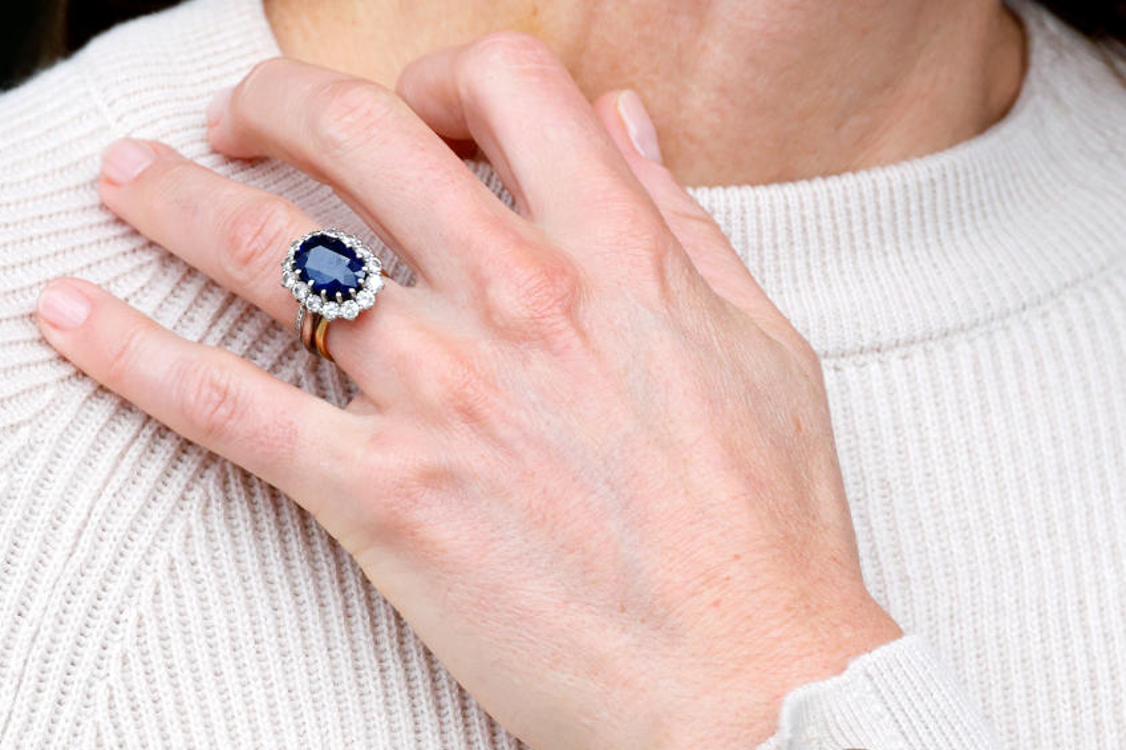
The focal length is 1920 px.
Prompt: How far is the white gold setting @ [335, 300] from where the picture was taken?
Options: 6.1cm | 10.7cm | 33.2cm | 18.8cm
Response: 33.2cm

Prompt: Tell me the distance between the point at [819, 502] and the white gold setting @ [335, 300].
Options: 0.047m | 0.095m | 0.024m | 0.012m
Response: 0.095m

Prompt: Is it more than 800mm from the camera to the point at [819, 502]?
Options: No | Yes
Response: No

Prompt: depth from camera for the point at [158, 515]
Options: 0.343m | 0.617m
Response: 0.343m

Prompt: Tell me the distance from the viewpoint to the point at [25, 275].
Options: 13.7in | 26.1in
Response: 13.7in

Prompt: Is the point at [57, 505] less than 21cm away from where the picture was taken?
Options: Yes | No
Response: No

